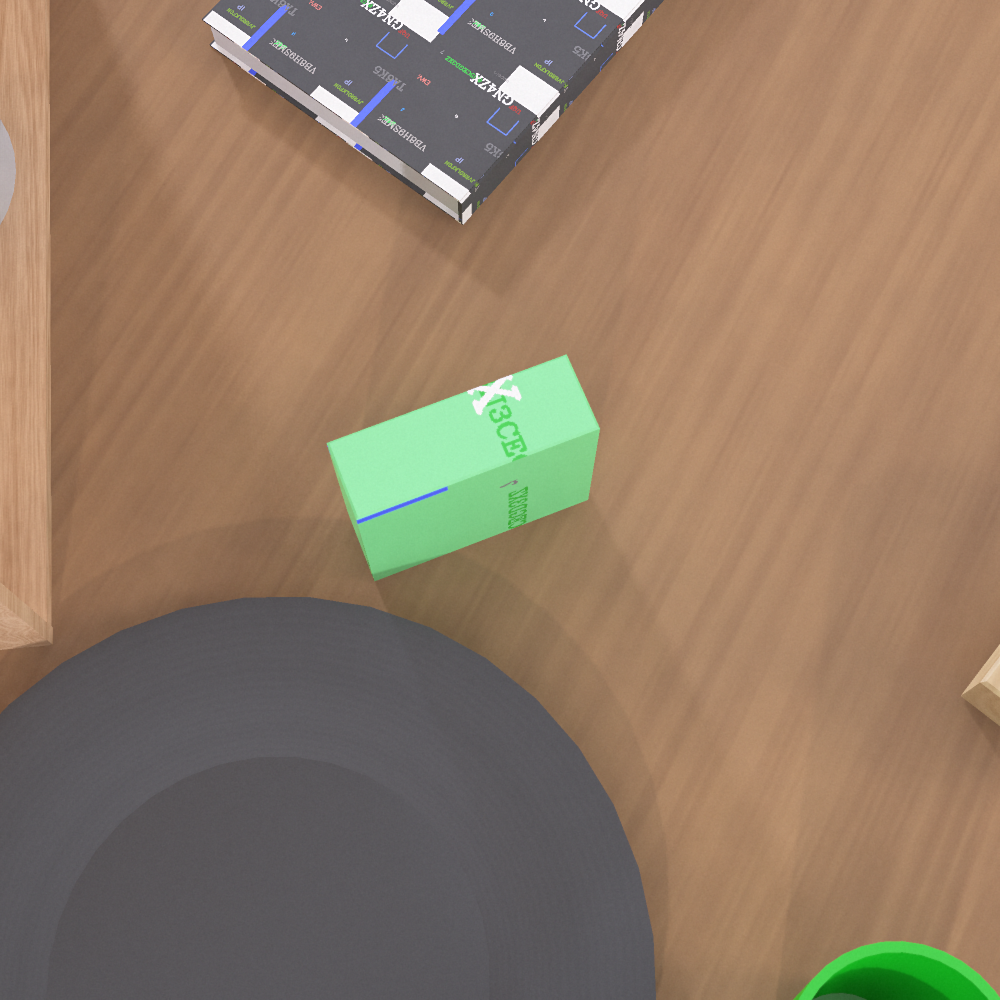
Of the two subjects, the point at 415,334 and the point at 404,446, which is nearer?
the point at 404,446

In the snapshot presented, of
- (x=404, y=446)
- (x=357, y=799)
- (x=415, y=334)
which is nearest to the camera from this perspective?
(x=404, y=446)

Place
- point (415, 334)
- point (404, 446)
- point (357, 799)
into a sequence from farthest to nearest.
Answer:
point (415, 334) > point (357, 799) > point (404, 446)

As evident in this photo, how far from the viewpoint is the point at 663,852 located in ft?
1.732

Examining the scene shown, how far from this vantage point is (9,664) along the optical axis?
21.61 inches

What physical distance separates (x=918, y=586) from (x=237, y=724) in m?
0.249

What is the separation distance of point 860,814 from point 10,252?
380 mm

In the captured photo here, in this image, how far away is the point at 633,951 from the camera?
50.2 centimetres

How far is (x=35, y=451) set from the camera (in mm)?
568

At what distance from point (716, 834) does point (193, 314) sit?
0.276m

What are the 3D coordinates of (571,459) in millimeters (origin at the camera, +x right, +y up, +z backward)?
(24, 14, -516)

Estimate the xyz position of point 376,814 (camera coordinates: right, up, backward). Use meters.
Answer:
(-0.042, -0.108, -0.528)

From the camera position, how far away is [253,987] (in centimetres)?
51.0

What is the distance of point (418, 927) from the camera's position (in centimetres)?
51.6

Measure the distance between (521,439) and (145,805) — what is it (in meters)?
0.182

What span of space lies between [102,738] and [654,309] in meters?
0.259

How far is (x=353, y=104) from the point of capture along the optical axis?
0.601 meters

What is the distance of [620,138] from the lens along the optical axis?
2.024ft

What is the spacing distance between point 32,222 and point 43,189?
0.015 meters

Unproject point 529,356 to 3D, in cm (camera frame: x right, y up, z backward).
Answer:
(1.1, 5.5, -58.7)

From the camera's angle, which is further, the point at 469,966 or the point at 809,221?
the point at 809,221

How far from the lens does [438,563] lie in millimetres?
561
